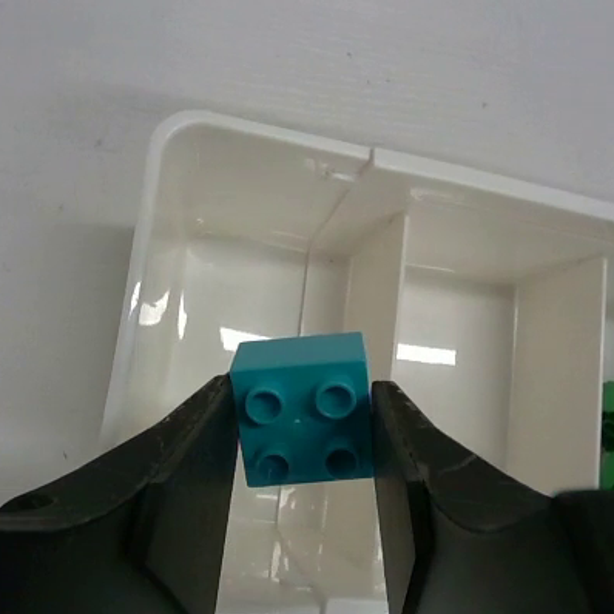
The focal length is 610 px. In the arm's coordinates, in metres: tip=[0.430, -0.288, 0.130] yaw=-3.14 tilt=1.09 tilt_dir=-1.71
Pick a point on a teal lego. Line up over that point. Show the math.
Teal lego: at (298, 387)
Going straight down, the gripper lands at: (314, 392)
Offset right in the image ≈ -0.006 m
Offset up in the image ≈ 0.000 m
Image right, in the arm's axes = (cos(yaw), sin(yaw)) = (cos(-3.14), sin(-3.14)) = (-1.000, -0.002)
Image up, in the arm's axes = (-sin(yaw), cos(yaw)) = (0.002, -1.000)
Move = offset right * image right + offset up * image up = -0.006 * (-1.000, -0.002) + 0.000 * (0.002, -1.000) = (0.006, 0.000) m
Goal = tip + move = (0.430, -0.288) + (0.006, 0.000) = (0.436, -0.288) m
Distance to move = sqrt(0.006^2 + 0.000^2) = 0.006 m
Already lined up (within 0.02 m)? 0.006 < 0.02, so yes
